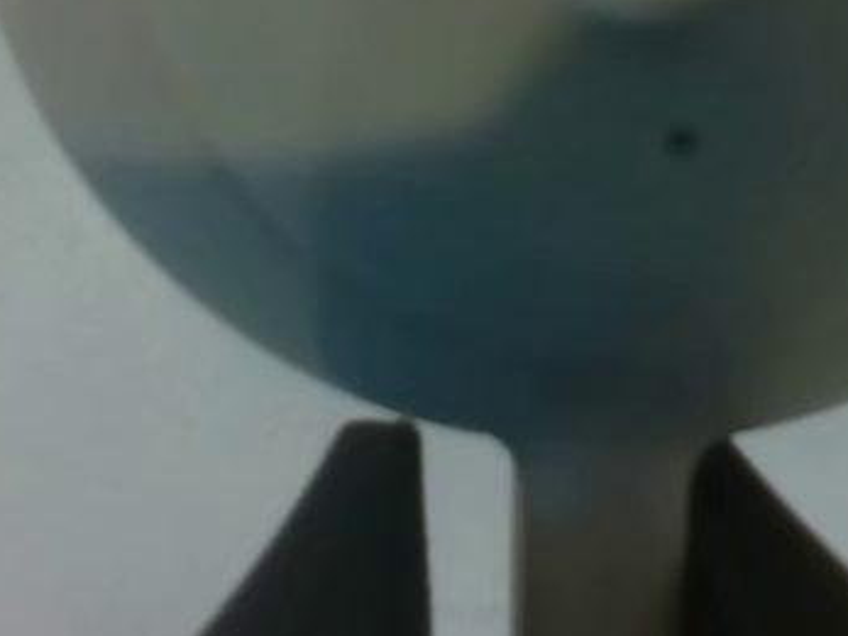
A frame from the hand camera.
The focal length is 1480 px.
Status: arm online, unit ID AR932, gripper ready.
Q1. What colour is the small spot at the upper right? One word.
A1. Black

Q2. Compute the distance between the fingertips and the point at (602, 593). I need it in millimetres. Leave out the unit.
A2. 17

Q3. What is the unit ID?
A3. The unit ID is AR932.

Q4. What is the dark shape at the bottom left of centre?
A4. It looks like one of the gripper's fingers.

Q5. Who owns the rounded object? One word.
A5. Unknown

